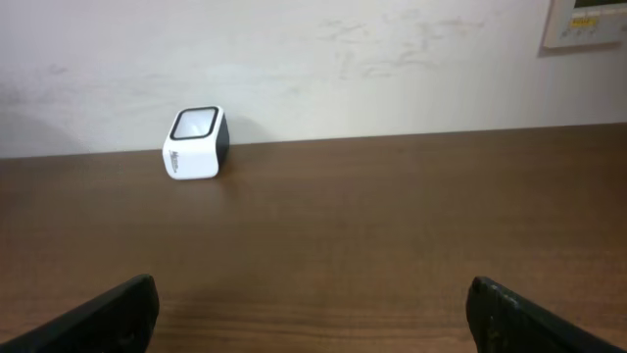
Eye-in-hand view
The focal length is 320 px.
camera distance the spot at pixel (596,217) minus the spot at pixel (282,315) (millimetres) = 73
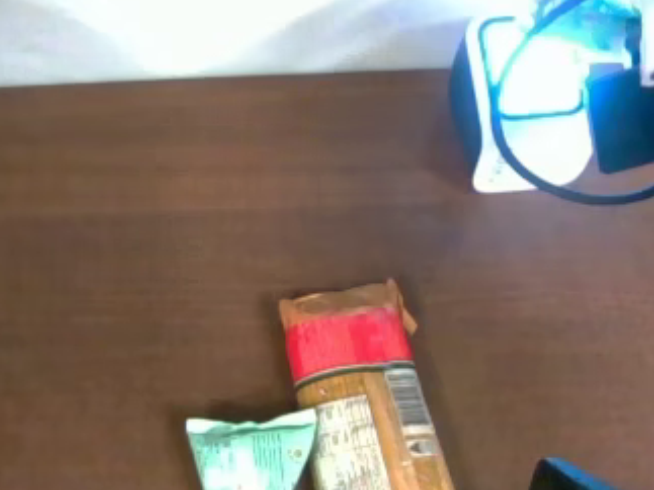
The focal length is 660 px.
camera distance the spot at pixel (596,197) minus the spot at pixel (393,359) (millimetres) = 76
